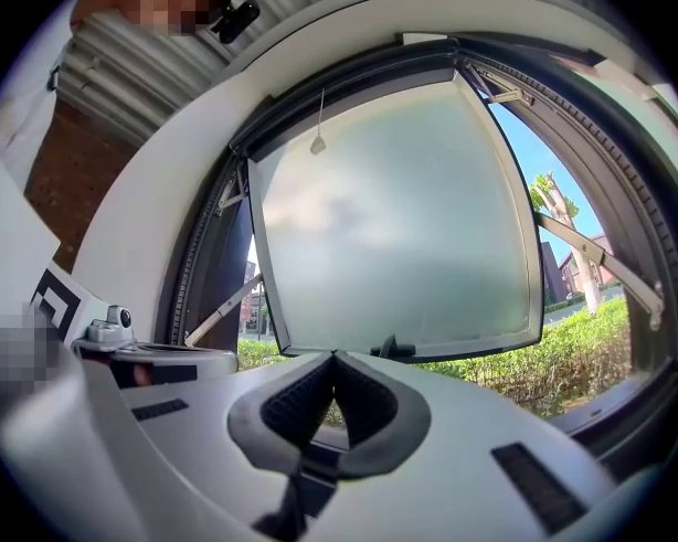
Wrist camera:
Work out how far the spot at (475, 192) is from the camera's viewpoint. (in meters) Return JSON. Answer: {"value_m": 0.317}
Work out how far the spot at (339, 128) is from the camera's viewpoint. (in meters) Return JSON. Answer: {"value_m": 0.440}
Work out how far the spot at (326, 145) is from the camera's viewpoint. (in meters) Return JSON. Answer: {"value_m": 0.463}
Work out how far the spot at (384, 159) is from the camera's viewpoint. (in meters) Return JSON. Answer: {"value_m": 0.400}
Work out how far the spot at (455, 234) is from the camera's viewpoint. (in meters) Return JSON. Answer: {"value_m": 0.349}
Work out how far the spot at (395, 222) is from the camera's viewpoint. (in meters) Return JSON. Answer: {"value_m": 0.406}
